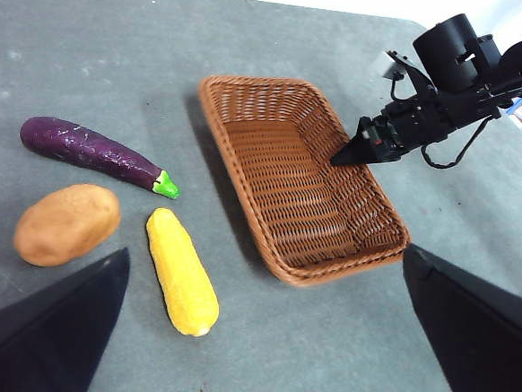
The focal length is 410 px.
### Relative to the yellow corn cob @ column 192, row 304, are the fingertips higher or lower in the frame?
Higher.

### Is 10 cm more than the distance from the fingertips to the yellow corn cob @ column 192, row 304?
No.

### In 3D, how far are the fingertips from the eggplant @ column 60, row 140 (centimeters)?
35.9

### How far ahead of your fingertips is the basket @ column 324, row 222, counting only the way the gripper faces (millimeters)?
350

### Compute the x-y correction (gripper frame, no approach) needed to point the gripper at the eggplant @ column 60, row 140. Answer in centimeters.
21.1 to the left, then 3.8 down

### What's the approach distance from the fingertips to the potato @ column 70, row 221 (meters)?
0.195

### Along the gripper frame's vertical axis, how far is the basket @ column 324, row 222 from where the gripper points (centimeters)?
16.3 down

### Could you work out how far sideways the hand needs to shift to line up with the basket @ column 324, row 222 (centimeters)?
7.2 to the right

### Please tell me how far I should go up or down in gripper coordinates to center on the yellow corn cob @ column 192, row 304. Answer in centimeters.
15.7 down

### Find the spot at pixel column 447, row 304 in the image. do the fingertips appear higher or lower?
Higher.

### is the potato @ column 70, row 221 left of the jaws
Yes.

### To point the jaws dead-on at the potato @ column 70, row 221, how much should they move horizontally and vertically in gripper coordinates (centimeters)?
16.6 to the left, then 8.3 down

